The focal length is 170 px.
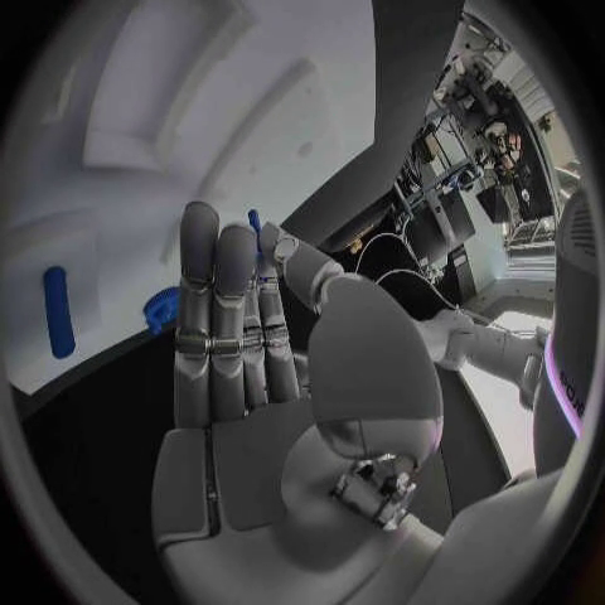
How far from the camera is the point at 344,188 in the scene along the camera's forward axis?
281 millimetres

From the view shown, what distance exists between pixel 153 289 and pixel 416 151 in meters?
1.506

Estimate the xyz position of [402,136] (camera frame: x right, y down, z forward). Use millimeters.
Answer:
(172, -218, 195)

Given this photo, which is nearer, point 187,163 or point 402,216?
point 187,163

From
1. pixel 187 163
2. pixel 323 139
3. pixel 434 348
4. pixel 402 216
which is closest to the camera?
pixel 187 163

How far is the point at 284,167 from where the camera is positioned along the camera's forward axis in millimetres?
134

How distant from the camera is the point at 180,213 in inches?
4.25

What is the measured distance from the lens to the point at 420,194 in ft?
2.767

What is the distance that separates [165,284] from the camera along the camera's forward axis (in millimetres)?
164

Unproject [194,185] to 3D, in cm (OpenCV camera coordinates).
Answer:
(-7.2, -6.5, 9.4)

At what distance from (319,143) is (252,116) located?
7.8 cm

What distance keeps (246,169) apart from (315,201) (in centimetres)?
17.2

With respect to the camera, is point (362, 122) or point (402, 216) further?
point (402, 216)

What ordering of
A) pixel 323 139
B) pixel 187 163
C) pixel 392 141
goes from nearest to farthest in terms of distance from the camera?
1. pixel 187 163
2. pixel 323 139
3. pixel 392 141

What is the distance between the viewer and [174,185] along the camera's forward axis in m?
0.081

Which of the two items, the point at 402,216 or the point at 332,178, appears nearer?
the point at 332,178

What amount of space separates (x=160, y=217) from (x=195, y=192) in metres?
0.030

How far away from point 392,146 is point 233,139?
27.3 centimetres

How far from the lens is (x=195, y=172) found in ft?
0.280

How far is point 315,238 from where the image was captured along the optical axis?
515mm

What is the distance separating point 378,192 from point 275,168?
1.469ft

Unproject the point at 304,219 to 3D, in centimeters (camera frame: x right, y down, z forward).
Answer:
(1.2, -12.7, 31.2)

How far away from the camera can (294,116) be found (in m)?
0.090
